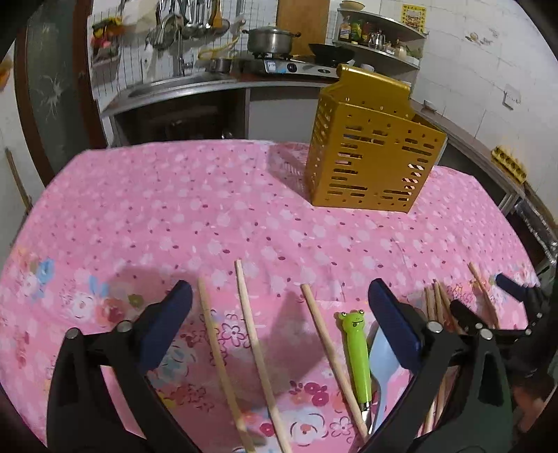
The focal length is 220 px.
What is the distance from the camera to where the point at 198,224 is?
0.220 meters

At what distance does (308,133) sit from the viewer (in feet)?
3.982

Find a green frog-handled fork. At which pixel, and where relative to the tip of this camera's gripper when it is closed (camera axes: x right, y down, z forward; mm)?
(357, 352), offset (62, 67, 8)

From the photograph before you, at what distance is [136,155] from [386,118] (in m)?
0.386

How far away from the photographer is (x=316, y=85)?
0.921 metres

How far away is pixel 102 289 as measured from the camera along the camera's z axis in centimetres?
15.0

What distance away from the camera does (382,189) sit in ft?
0.808

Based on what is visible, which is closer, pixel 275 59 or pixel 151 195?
pixel 151 195

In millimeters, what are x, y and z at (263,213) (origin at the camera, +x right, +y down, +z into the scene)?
(-17, -10, 242)

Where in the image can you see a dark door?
(52, 87)

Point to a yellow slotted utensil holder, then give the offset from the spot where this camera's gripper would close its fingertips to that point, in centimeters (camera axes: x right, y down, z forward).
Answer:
(370, 153), offset (9.9, -10.9, 8.0)

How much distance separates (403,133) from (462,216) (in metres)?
0.243

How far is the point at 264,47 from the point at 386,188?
3.530 feet

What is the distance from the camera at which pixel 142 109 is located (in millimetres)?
671

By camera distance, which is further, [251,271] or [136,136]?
[136,136]

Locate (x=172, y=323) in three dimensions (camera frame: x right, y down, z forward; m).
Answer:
(-0.048, 0.046, 0.082)

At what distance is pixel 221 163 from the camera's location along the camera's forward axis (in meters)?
0.305

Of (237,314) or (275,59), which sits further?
(275,59)

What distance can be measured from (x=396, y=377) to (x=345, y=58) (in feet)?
4.957

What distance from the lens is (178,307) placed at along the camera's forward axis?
0.293ft
